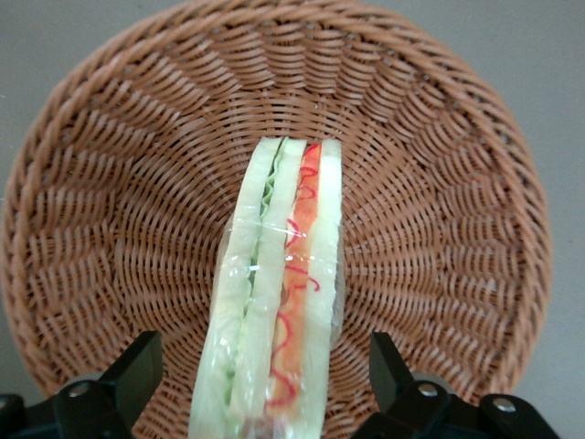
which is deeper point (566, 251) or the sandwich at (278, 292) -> Out of point (566, 251) and the sandwich at (278, 292), the one further from the camera is point (566, 251).
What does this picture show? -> It shows a plastic-wrapped sandwich in a round woven basket, seen from above a black gripper.
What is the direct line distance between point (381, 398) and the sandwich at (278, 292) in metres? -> The 3D distance between point (381, 398) and the sandwich at (278, 292) comes to 0.055 m.
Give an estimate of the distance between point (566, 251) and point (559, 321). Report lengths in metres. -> Going straight from point (566, 251) to point (559, 321) covers 0.052 m.
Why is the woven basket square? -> The basket is actually round, not square.
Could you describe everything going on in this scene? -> A sandwich in clear plastic wrap lies in a round, brown wicker basket, with green and orange-red filling showing between its pale slices. The basket sits on a plain grey surface. Two black gripper fingers reach in from the bottom corners of the view.
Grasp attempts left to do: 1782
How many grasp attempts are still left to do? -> 1782 grasp attempts
